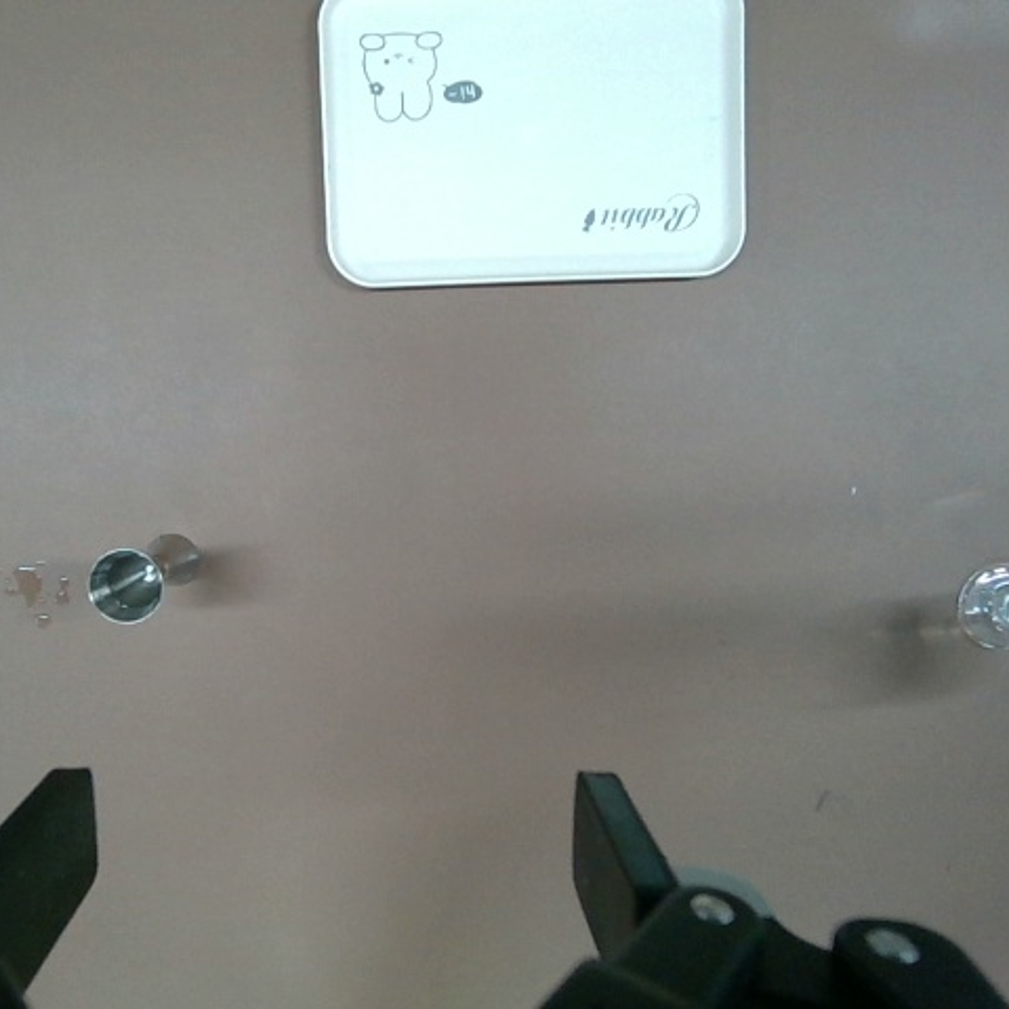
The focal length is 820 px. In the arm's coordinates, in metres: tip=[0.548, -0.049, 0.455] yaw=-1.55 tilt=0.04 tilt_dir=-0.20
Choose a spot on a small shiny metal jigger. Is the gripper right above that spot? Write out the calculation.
Small shiny metal jigger: pixel (131, 583)
Going straight down, the gripper lands at: (367, 566)
Gap right in the picture ≈ -0.147 m
Gap up in the picture ≈ 0.005 m (measured in the arm's xy plane; from this camera angle, the point appears below the landing spot)
Picture right, in the arm's axes = (cos(yaw), sin(yaw)) = (cos(-1.55), sin(-1.55)) = (0.021, -1.000)
Picture up, in the arm's axes = (-sin(yaw), cos(yaw)) = (1.000, 0.021)
Move = gap right · picture right + gap up · picture up = -0.147 · (0.021, -1.000) + 0.005 · (1.000, 0.021) = (0.002, 0.147) m
Target = tip + move = (0.548, -0.049) + (0.002, 0.147) = (0.550, 0.098) m
Length of the move = √(0.002² + 0.147²) = 0.147 m
Lined up (within 0.02 m)? 0.147 ≥ 0.02, so no
